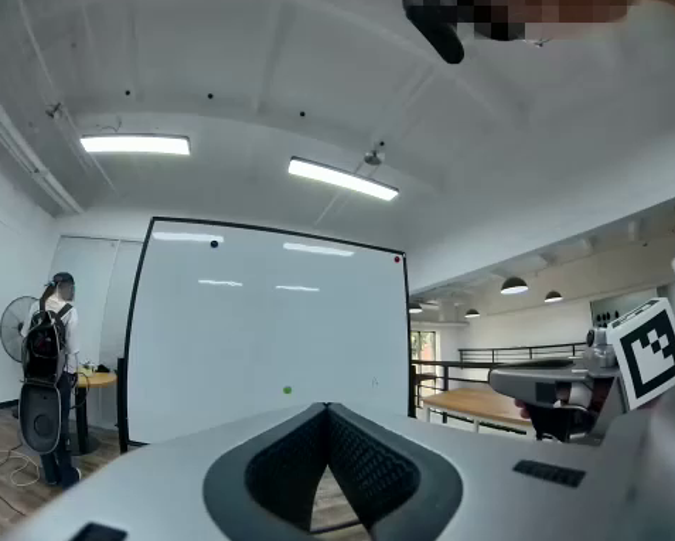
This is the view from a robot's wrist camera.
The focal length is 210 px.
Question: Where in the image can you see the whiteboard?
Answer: x=265, y=347

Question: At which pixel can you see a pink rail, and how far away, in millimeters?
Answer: not found

